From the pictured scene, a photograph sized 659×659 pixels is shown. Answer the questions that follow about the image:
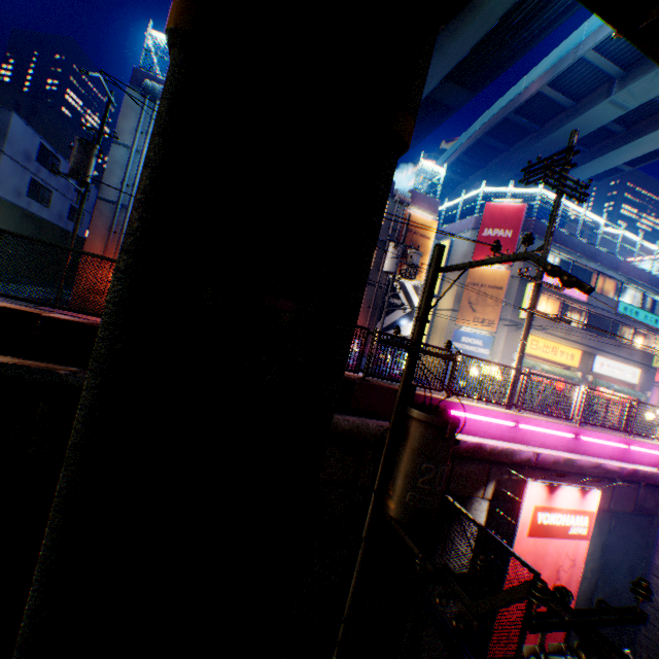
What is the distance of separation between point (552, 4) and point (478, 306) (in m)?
19.9

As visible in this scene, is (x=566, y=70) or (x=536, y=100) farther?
(x=536, y=100)

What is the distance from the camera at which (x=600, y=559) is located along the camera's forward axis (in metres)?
10.1

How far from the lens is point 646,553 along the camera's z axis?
1070 centimetres

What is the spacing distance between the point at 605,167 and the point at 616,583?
34.7 metres

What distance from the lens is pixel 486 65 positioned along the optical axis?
26672 millimetres

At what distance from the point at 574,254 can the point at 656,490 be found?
716 inches

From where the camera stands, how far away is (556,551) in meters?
8.44

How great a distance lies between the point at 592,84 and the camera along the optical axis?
2459 cm

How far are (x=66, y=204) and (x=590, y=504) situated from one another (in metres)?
44.9

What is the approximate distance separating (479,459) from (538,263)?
5976 mm

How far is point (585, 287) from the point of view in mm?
3480

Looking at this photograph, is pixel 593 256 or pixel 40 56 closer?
pixel 593 256

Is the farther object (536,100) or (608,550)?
(536,100)

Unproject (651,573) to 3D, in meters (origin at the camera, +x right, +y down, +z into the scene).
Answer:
(8.93, 6.76, 9.14)

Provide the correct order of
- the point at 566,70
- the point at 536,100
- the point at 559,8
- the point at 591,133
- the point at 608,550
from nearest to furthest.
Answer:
the point at 608,550
the point at 559,8
the point at 566,70
the point at 536,100
the point at 591,133

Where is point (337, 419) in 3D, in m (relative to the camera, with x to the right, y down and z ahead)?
(0.16, 1.87, 6.84)

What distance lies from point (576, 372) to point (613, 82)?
68.6ft

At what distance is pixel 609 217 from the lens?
7681cm

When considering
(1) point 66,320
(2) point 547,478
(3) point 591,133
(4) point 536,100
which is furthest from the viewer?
(3) point 591,133

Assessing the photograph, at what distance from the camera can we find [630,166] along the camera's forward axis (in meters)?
32.0

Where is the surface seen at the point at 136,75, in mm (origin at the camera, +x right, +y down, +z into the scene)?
(-9988, -13131, 17047)

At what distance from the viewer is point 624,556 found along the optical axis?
34.0 ft
